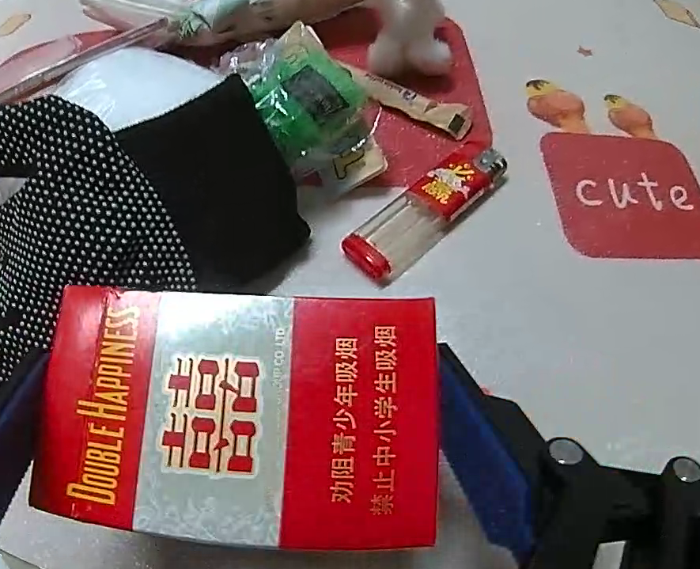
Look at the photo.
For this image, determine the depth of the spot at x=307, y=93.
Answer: 7.0 inches
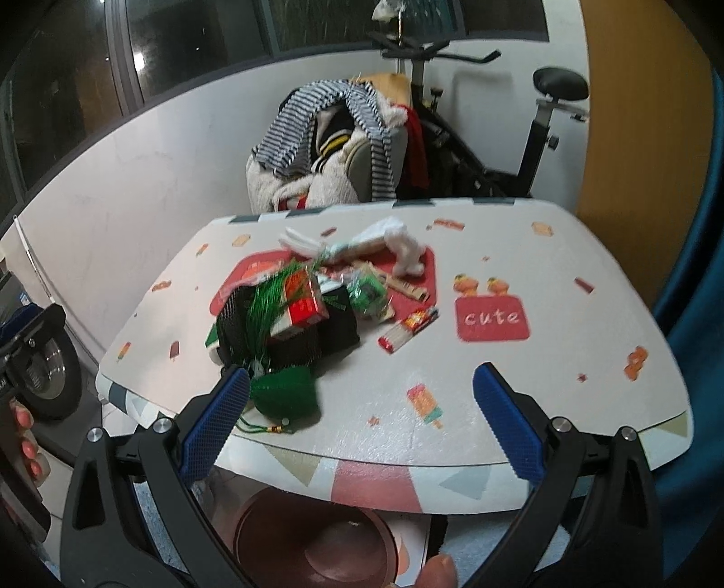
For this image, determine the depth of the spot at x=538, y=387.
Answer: 9.5 inches
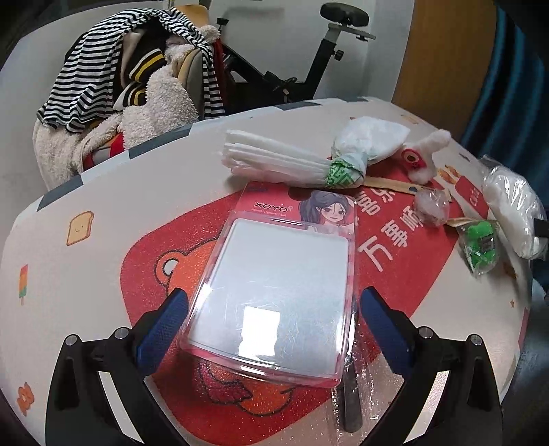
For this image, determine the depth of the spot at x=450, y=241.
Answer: 6.7 inches
